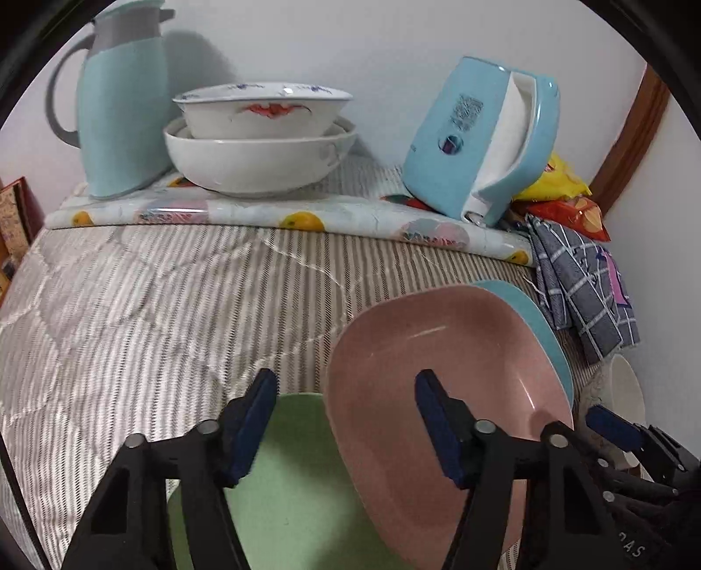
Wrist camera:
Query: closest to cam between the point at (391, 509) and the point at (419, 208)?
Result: The point at (391, 509), it seems.
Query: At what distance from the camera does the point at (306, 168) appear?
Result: It's roughly 19.6 cm from the lens.
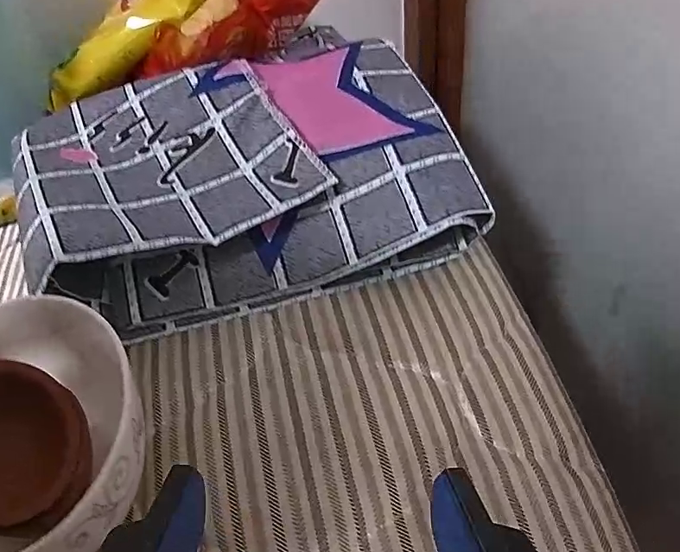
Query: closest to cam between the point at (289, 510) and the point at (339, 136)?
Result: The point at (289, 510), it seems.
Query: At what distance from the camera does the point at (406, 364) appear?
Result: It's roughly 24.7 cm from the lens.
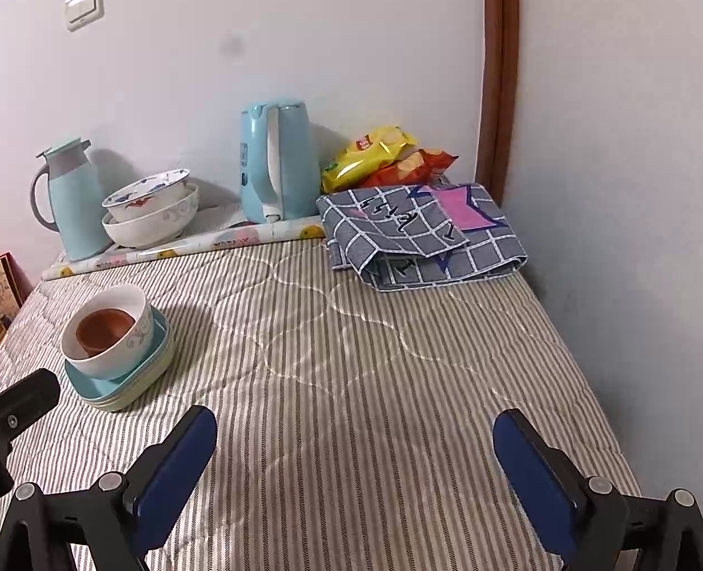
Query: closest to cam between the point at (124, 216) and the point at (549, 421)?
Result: The point at (549, 421), it seems.
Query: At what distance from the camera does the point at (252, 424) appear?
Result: It's roughly 29.2 cm from the lens.
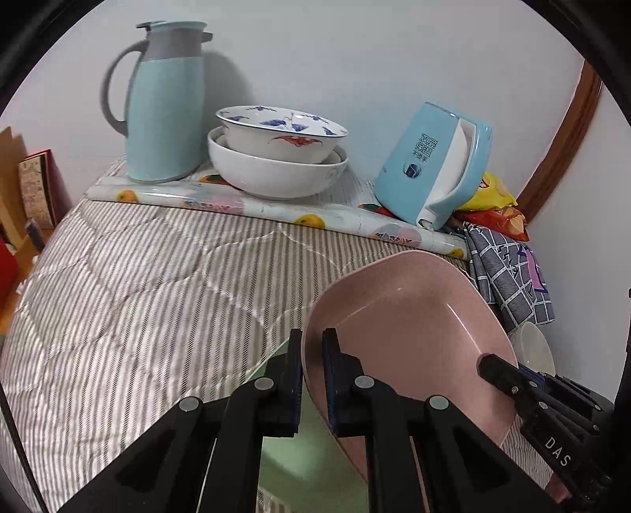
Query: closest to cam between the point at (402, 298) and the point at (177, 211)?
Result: The point at (402, 298), it seems.
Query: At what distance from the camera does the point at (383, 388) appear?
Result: It's roughly 7.3 cm from the lens.
